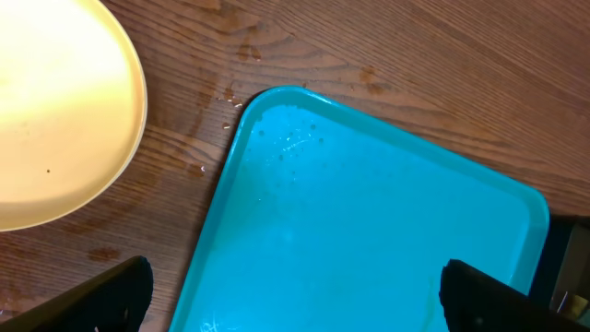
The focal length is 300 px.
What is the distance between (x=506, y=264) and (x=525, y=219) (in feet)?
0.21

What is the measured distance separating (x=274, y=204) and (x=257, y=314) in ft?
0.36

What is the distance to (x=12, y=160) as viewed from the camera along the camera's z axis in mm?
218

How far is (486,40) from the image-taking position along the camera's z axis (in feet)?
1.15

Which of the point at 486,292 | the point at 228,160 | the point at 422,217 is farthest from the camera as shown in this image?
the point at 422,217

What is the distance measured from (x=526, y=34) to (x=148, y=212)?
474 mm

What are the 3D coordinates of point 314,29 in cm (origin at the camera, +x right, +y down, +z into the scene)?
(1.7, -13.3, 28.8)

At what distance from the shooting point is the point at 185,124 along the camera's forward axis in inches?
10.25

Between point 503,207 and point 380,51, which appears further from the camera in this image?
point 503,207

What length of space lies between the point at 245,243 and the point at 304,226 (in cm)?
6.0

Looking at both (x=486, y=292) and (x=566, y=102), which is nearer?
(x=486, y=292)

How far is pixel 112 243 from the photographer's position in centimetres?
25.0

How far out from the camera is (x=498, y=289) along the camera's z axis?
0.07 meters

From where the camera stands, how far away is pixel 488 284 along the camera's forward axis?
7.5cm

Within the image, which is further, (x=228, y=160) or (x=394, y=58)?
(x=394, y=58)

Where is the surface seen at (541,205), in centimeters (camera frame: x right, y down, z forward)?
(31.1, 4.8, 37.6)

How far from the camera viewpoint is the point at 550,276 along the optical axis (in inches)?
14.31

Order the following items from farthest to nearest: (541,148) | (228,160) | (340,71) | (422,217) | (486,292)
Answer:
(541,148), (422,217), (340,71), (228,160), (486,292)

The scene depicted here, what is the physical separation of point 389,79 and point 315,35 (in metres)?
0.09

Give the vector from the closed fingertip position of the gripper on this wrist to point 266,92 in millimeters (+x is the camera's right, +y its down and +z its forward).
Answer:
(-26, -99, 169)

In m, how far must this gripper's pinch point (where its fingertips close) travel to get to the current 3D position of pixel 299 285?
0.22

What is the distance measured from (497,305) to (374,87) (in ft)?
0.89

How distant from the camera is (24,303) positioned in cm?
23.5

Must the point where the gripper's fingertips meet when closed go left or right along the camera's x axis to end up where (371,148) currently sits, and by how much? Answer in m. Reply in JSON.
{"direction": "right", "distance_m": 0.079}

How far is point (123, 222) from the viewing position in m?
0.25

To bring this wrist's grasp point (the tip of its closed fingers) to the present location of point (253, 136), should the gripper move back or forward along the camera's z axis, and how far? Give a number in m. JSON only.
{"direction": "forward", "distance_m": 0.181}

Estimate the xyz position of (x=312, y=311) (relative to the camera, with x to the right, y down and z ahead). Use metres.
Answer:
(0.016, 0.149, 0.309)
